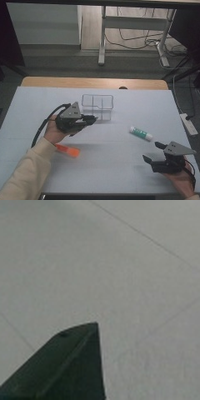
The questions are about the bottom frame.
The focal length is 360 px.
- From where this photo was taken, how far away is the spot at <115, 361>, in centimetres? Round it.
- approx. 16 cm
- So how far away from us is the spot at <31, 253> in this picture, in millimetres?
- approx. 224 mm
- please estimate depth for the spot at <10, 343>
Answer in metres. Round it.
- approx. 0.18 m
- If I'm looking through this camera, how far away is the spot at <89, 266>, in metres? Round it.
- approx. 0.21 m
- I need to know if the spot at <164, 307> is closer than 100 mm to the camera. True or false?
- false
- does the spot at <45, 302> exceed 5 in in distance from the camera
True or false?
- true
